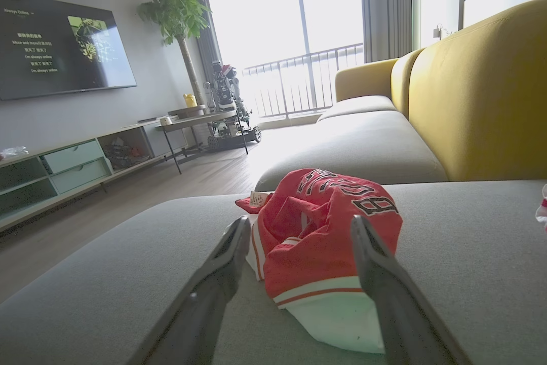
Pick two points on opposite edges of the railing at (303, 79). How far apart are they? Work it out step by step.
Real size ~ 81.3 cm
Opposite edges: (299, 56), (310, 111)
Size in pixels = sqrt((310 - 299)**2 + (111 - 56)**2) = 56 px
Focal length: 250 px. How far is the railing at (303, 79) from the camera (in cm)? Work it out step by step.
Depth = focal length * real size / size in pixels = 250 * 81.3 / 56 = 362.9 cm
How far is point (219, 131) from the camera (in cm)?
320.6
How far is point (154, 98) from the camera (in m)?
2.976
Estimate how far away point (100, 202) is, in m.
2.037
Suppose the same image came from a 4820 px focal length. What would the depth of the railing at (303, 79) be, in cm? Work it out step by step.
Depth = focal length * real size / size in pixels = 4820 * 81.3 / 56 = 6997.6 cm
